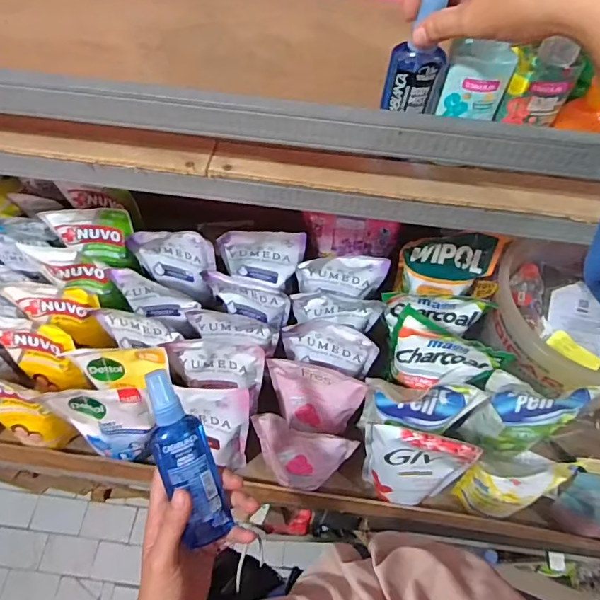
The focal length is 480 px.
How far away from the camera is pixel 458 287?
0.741m

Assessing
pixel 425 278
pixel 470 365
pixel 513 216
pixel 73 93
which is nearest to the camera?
pixel 73 93

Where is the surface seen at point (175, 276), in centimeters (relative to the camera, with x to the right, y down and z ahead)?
(-20.2, -3.8, 77.0)

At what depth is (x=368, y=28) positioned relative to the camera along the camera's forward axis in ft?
1.698

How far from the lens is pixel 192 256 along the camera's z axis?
73.2 cm

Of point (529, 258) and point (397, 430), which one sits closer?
point (397, 430)

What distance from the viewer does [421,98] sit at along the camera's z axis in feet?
1.277

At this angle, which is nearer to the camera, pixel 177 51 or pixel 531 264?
pixel 177 51

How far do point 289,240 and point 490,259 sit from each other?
30.0 centimetres

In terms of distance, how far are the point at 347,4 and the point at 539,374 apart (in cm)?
52.8

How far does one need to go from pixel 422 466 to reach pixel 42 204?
72.6 cm

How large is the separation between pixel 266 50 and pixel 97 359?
428mm

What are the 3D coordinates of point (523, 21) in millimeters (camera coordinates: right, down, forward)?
(127, -158, 271)

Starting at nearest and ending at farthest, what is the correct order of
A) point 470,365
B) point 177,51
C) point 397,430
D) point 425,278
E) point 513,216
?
1. point 513,216
2. point 177,51
3. point 397,430
4. point 470,365
5. point 425,278

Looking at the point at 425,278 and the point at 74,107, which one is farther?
the point at 425,278

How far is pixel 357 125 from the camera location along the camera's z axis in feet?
1.180

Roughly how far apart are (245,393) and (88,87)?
0.366 m

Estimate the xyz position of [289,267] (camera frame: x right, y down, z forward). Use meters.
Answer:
(-0.017, -0.051, 0.747)

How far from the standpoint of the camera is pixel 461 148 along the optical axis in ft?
1.184

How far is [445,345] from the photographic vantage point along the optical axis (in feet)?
2.121

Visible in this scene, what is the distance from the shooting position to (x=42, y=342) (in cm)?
64.9

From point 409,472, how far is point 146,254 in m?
0.505

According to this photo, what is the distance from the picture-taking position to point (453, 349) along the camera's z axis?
0.646 m
